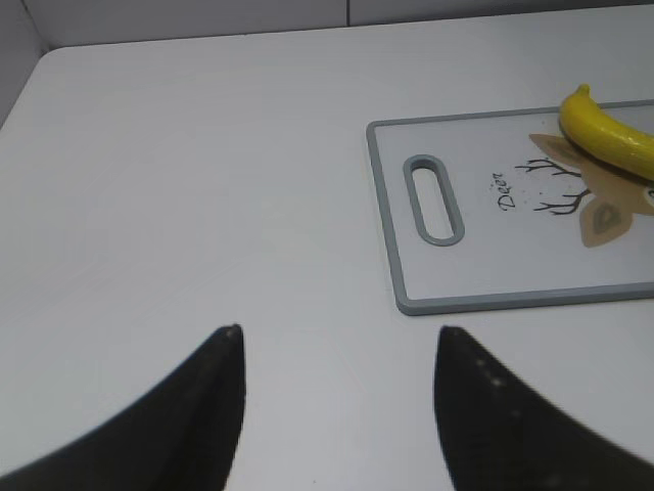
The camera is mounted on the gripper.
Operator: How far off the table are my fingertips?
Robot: Approximately 8.7 in
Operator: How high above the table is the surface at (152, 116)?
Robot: Approximately 0.0 in
